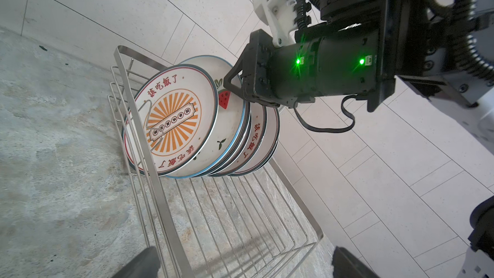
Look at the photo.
If the gripper's fingertips can travel only 20 centimeters, is the dish rack @ 234,232 out of reach? (yes/no)
Answer: yes
Does the gripper undershoot the watermelon slice @ 224,95 with its fingertips when it advances 10 centimeters in its pointing direction? (yes/no)
Answer: yes
Is the dish rack @ 234,232 down or up from the watermelon slice @ 224,95, going by the image?
Answer: down
For avoiding the watermelon slice @ 224,95, which lateral direction is correct for the gripper?
Answer: right
